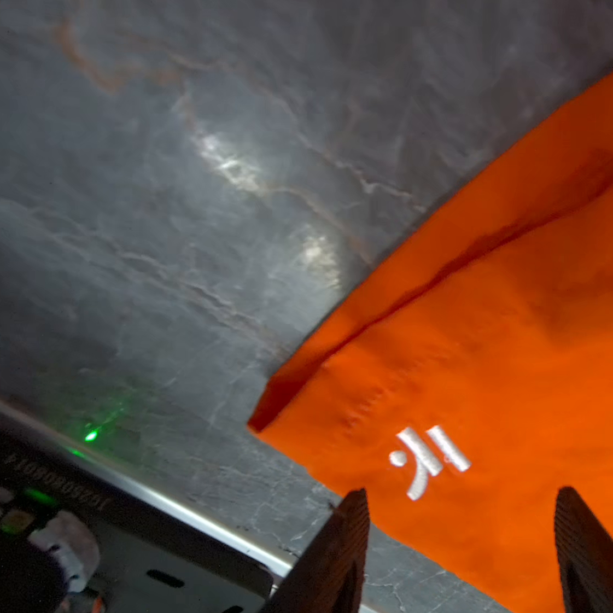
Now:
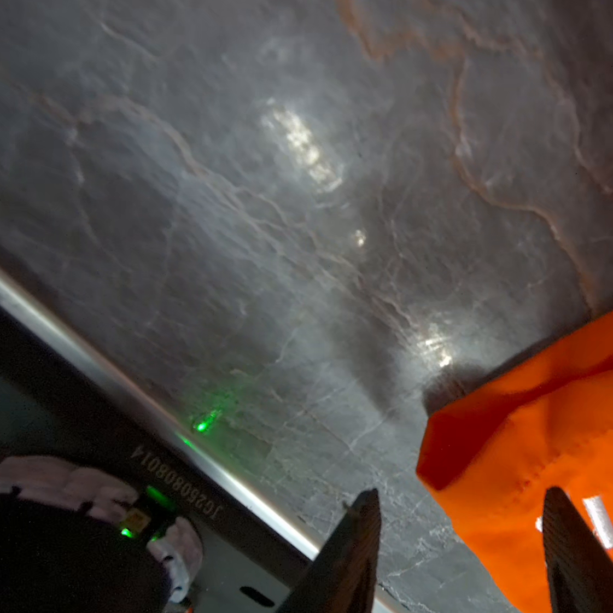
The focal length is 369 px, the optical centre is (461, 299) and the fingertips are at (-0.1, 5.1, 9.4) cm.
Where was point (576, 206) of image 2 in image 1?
[321, 181]
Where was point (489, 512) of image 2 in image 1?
[323, 448]
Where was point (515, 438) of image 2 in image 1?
[333, 383]
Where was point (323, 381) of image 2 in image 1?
[165, 366]
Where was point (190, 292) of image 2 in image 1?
[19, 306]
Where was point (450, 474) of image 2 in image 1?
[270, 419]
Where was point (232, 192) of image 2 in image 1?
[28, 213]
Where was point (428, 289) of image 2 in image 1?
[225, 269]
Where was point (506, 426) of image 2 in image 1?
[321, 373]
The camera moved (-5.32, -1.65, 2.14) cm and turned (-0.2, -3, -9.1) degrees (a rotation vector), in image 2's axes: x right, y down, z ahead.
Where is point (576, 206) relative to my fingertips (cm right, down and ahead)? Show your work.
Match in image 1: (321, 181)
Lens distortion: small
Corrected for the turn = (321, 181) rotated by (0.2, 3, 9.1) degrees = (362, 163)
Parallax in x = 362 − 576 = -214 px
Pixels from centre = 362 − 461 = -99 px
Depth = (focal length × move right − pixels from centre × move ahead) ÷ parallax = (369 × (-5.32) − (-99) × 2.14) ÷ (-214) = (-1963.08 − (-211.86)) ÷ (-214) = -1751.22 ÷ (-214) = 8.2 cm
Right of the camera ≈ 2.6 cm
Down from the camera ≈ -1.9 cm
From the fingertips = (right, down, depth) − fingertips = (2.6, -1.9, 8.2) − (-0.1, 5.1, 9.4) = (2.7, -7.0, -1.2) cm
Between the fingers? no
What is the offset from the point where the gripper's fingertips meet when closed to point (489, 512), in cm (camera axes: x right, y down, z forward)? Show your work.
Match in image 1: (323, 448)
Lens distortion: small
Corrected for the turn = (323, 448) rotated by (0.2, 3, 9.1) degrees = (324, 422)
Parallax in x = 324 − 489 = -165 px
Pixels from centre = 324 − 461 = -137 px
Depth = (focal length × move right − pixels from centre × move ahead) ÷ parallax = (369 × (-5.32) − (-137) × 2.14) ÷ (-165) = (-1963.08 − (-293.18)) ÷ (-165) = -1669.9 ÷ (-165) = 10.1 cm
Right of the camera ≈ 0.8 cm
Down from the camera ≈ 5.4 cm
From the fingertips = (right, down, depth) − fingertips = (0.8, 5.4, 10.1) − (-0.1, 5.1, 9.4) = (0.9, 0.3, 0.7) cm
Between the fingers? yes
